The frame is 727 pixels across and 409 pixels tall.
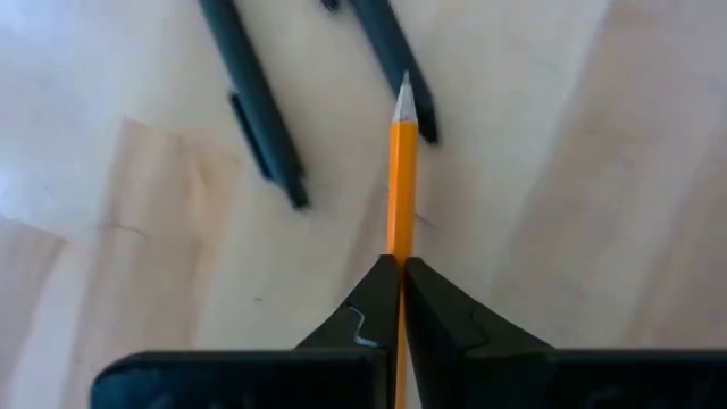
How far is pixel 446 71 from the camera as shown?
4.39 inches

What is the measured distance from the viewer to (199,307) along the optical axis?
131 millimetres

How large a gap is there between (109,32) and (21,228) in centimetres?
7.9

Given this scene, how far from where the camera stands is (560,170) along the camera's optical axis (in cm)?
11.3

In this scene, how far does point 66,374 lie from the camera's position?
0.14m

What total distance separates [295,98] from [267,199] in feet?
0.11

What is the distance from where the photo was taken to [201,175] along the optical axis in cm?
12.3

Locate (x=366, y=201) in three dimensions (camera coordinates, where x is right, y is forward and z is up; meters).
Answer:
(0.000, 0.120, 0.002)

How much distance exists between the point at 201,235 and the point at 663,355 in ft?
0.41

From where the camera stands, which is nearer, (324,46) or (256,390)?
(256,390)

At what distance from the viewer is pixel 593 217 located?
4.52 inches

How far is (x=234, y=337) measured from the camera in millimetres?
132

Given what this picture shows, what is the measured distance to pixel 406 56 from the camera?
4.27 inches

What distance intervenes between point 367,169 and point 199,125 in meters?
0.06

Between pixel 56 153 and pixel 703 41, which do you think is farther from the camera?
pixel 56 153

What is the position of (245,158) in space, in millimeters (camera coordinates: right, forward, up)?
(-40, 121, 16)

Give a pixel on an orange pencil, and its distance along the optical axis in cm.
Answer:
[402,170], 10.7 cm

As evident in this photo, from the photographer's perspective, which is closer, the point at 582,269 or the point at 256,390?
the point at 256,390
